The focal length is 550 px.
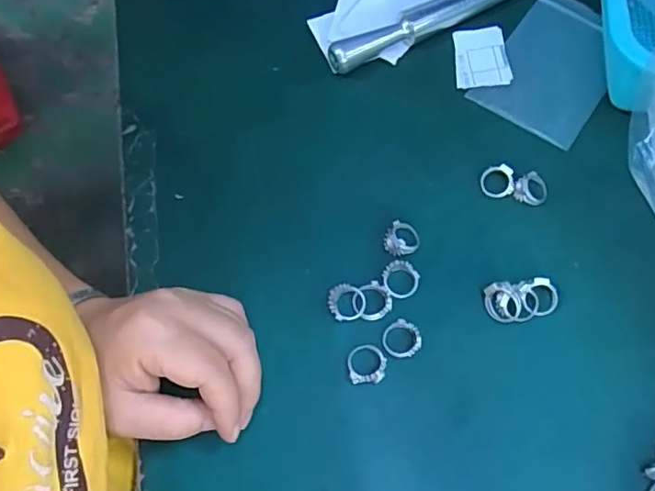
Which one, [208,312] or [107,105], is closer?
[208,312]

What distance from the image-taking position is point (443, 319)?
1.065 ft

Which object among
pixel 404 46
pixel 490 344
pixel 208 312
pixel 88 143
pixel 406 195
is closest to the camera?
pixel 208 312

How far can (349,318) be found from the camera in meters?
0.324

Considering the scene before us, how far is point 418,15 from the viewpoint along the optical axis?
391 millimetres

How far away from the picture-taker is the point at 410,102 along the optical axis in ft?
1.269

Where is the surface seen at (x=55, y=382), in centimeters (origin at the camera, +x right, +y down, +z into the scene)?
(-10.6, 5.4, 21.8)

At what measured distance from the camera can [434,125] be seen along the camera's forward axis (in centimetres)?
37.4

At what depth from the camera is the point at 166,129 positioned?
0.389 meters

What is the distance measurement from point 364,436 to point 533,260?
14.9 centimetres

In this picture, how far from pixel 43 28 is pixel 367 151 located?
1.541 metres

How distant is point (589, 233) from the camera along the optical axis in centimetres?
34.2

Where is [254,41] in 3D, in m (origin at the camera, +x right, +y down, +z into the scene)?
(-0.056, -0.156, 0.424)

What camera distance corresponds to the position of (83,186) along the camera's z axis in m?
1.244

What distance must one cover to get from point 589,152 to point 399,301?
16.8 cm

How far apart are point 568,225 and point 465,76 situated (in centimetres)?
12.8

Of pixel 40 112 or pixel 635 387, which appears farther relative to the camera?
pixel 40 112

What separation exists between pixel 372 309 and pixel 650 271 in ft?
0.579

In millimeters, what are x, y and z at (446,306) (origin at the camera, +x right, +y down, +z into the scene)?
(71, 37, 327)

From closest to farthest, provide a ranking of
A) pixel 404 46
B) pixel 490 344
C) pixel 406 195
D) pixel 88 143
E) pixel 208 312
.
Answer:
pixel 208 312 < pixel 490 344 < pixel 406 195 < pixel 404 46 < pixel 88 143

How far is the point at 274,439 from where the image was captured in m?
0.302

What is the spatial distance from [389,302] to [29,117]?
1.300 m

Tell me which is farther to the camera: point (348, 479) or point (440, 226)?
point (440, 226)
